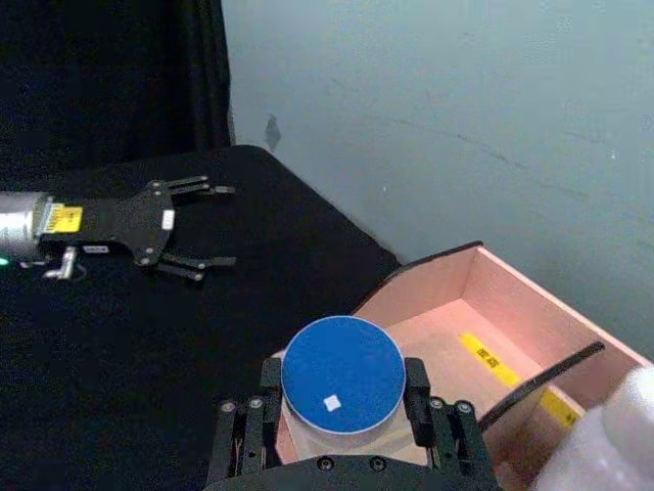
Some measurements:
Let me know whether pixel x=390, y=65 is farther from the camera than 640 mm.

No.

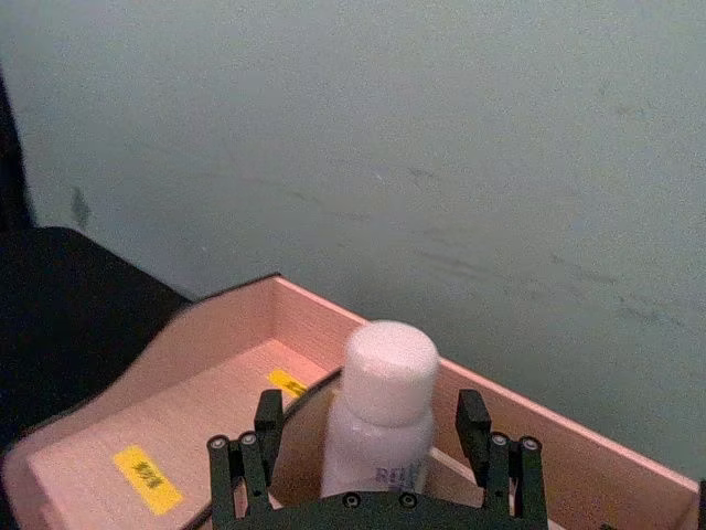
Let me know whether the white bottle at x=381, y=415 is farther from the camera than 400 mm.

No.

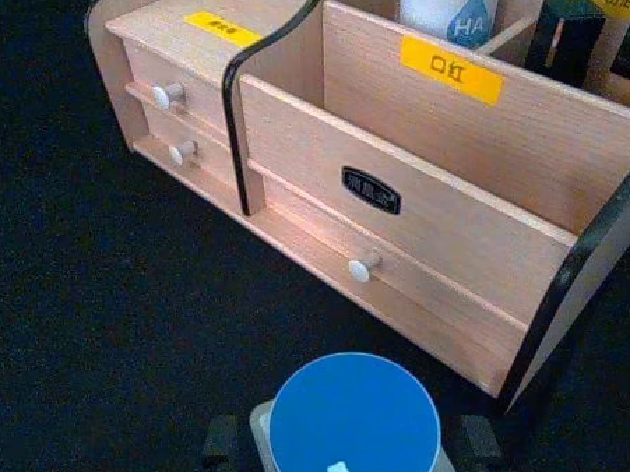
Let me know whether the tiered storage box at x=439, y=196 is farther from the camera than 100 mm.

Yes.

